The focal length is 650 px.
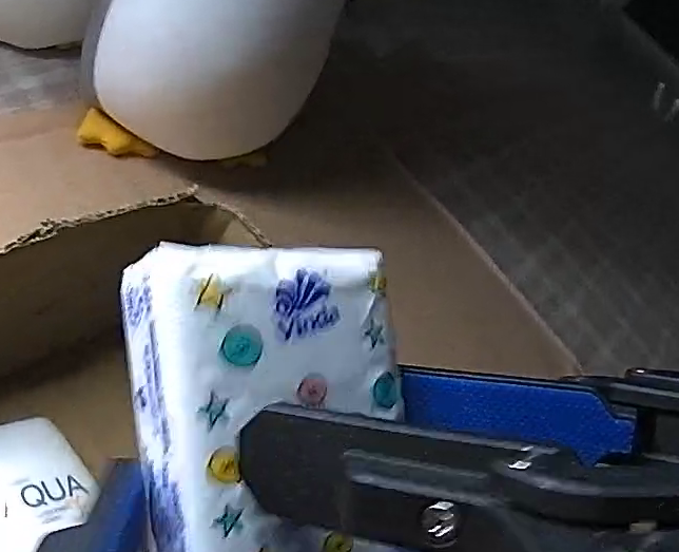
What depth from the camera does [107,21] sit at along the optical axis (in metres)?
0.266

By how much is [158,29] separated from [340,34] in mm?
288

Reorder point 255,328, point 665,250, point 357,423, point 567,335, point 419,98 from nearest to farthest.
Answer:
point 357,423
point 255,328
point 567,335
point 419,98
point 665,250

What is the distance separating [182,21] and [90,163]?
0.292 ft

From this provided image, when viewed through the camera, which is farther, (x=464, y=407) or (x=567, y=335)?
(x=567, y=335)

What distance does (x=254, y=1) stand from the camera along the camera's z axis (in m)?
0.256

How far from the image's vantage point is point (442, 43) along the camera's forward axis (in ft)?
2.020

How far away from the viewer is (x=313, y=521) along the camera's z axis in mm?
99

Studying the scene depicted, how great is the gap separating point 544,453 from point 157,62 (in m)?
0.246

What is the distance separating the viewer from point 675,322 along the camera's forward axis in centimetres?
49.7

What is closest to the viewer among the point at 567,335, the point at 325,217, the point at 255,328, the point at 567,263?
the point at 255,328

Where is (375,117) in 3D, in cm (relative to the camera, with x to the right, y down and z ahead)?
(2.7, -11.3, 45.3)

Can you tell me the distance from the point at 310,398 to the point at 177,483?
30 mm

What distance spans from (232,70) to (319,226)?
0.340 feet

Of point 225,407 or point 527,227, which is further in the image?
point 527,227

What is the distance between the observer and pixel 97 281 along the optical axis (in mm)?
216

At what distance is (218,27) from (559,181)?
0.372 meters

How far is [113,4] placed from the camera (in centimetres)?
26.0

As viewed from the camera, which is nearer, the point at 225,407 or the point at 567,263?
the point at 225,407

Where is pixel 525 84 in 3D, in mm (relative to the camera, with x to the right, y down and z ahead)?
(202, -204, 657)

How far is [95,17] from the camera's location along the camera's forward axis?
0.275 metres

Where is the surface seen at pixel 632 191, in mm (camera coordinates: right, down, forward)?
(306, -89, 625)

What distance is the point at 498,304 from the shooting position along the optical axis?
38.0 centimetres
